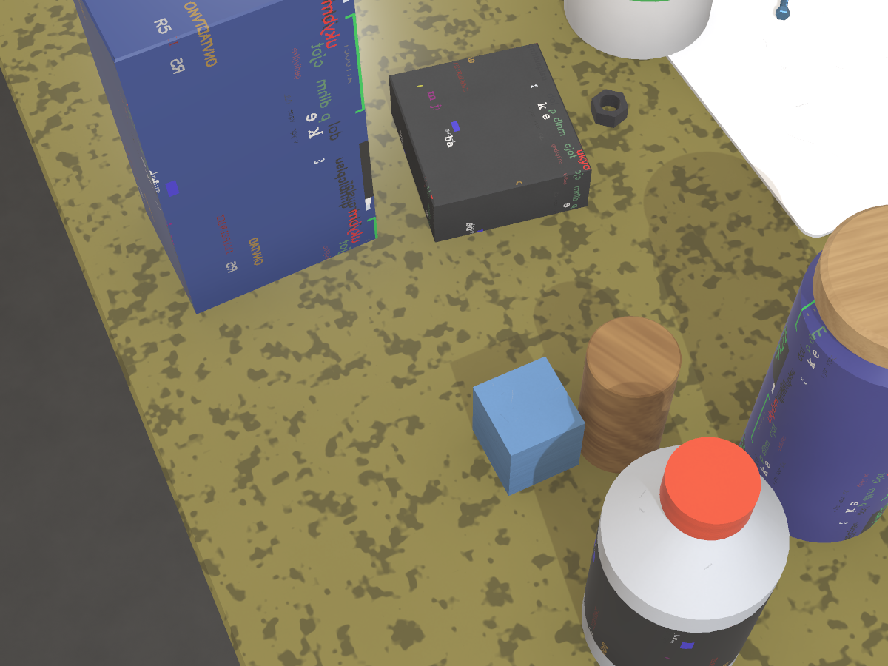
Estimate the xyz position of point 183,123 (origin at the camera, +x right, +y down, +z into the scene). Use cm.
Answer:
(-9.8, -7.9, 50.7)

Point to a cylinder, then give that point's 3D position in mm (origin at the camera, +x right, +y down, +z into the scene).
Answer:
(627, 391), at (69, 22, 508)

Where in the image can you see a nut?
[610, 101]

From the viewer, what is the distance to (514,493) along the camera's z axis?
0.560 metres

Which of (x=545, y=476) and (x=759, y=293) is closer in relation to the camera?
(x=545, y=476)

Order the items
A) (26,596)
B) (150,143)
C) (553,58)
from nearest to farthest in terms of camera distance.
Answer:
(150,143), (553,58), (26,596)

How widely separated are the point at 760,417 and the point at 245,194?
0.226 m

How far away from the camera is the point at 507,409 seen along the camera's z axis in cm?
53.8

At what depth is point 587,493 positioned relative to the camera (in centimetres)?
56.0

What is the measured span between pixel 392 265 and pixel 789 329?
0.214m

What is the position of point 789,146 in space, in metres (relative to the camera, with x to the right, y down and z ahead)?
(0.167, -0.090, 0.651)

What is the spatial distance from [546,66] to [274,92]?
0.571 ft

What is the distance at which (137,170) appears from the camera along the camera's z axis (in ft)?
1.901

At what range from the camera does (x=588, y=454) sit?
1.844 ft

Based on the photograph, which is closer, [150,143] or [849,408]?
[849,408]

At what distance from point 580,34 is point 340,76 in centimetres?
20.1

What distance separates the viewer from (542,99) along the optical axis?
63.3 cm

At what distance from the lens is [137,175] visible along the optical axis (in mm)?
591

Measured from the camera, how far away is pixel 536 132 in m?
0.623
